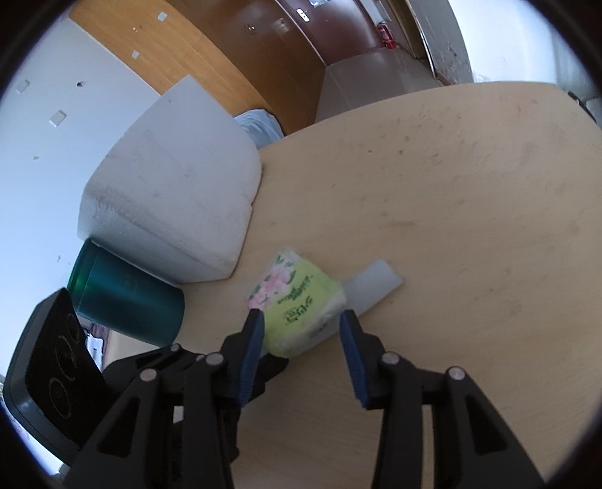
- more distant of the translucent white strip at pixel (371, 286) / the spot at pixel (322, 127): The spot at pixel (322, 127)
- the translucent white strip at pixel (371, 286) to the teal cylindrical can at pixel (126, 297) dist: 23.5cm
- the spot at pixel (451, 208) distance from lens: 13.0cm
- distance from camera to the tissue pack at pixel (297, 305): 13.1cm
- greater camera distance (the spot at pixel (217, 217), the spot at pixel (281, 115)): The spot at pixel (281, 115)
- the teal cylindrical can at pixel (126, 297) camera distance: 18.9cm
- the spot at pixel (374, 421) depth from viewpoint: 9.8cm
